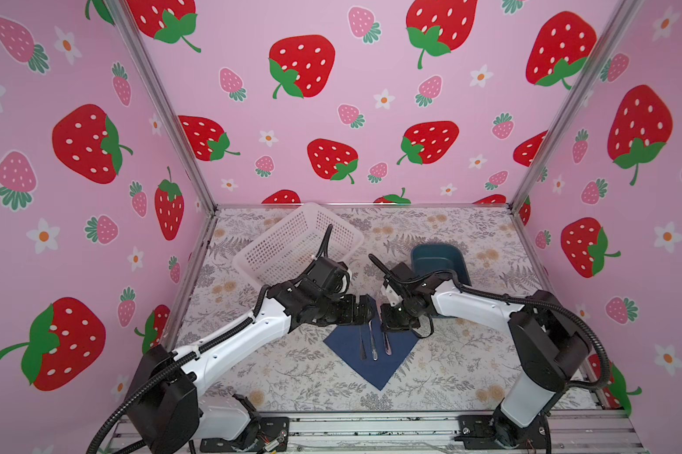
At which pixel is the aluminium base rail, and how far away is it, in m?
(398, 447), 0.742 m
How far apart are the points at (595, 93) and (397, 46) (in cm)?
57.4
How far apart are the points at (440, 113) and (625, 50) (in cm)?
45.8
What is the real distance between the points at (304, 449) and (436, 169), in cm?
93.1
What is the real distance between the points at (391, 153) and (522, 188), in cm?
52.6
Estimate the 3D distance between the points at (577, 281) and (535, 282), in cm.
11.4
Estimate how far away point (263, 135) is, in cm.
105.1
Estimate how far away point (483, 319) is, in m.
0.566
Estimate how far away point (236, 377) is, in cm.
84.5
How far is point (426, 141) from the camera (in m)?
1.073
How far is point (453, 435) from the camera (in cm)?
75.7
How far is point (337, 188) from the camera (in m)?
1.221
